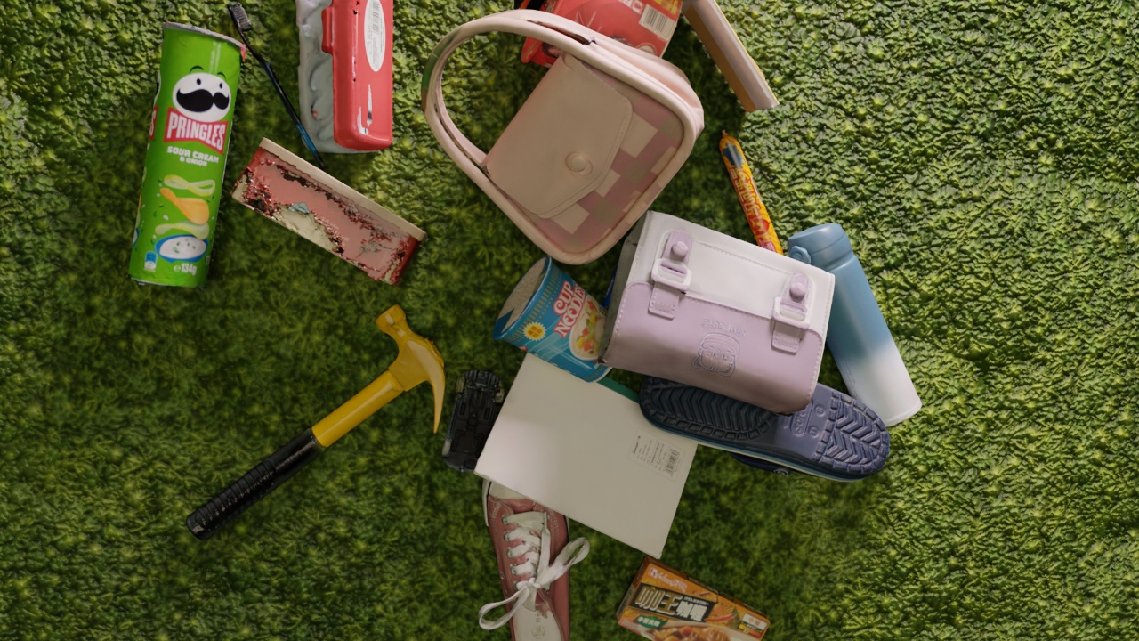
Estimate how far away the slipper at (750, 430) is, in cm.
83.6
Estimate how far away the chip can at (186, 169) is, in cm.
76.1
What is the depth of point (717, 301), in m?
0.72
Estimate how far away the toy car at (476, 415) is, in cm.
83.4
